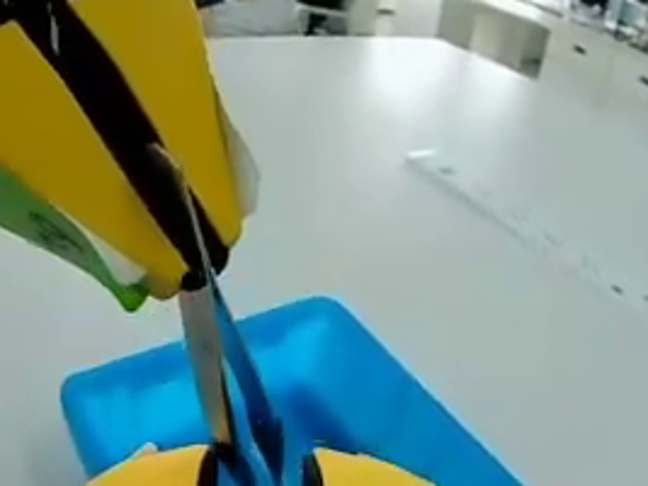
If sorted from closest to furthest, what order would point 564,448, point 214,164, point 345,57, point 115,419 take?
point 214,164, point 115,419, point 564,448, point 345,57

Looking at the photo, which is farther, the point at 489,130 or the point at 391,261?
the point at 489,130

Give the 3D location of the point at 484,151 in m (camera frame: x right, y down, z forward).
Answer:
(0.183, -0.101, 0.559)

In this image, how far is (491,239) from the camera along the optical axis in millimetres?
399

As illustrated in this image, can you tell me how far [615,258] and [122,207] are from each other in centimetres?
45.9

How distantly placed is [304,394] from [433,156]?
34.4 cm

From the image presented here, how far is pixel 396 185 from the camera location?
17.60 inches

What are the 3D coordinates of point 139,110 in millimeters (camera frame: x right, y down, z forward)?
(-26, -19, 69)

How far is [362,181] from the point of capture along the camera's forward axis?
0.442 metres

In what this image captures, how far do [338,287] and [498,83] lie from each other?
717mm

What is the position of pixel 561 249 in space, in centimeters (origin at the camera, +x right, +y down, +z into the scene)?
(20.6, 0.7, 41.0)

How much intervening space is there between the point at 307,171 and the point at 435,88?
404mm

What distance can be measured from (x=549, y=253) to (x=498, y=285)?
0.280 ft

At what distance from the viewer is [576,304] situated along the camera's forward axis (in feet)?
1.138

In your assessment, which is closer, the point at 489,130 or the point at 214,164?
the point at 214,164

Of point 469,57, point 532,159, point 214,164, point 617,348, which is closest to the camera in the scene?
point 214,164

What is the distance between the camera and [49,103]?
6.2 centimetres

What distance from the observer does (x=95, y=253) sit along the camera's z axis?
0.213 feet

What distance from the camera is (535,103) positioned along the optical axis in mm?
816

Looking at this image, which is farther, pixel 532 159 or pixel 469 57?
pixel 469 57

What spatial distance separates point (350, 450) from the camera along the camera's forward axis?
0.715 feet

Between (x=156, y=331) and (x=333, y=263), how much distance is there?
12.8 centimetres

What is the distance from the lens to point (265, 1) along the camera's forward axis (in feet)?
6.944
